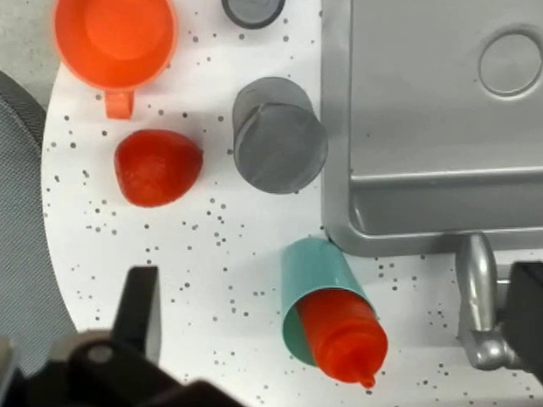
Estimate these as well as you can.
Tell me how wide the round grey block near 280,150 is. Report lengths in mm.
40
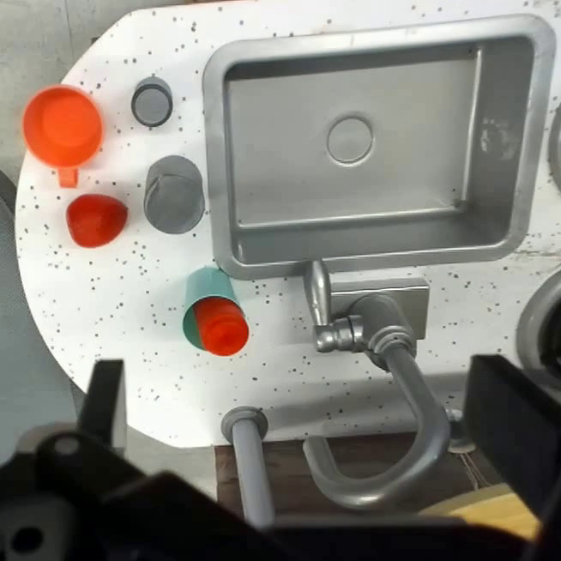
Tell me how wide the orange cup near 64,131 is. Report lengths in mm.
55
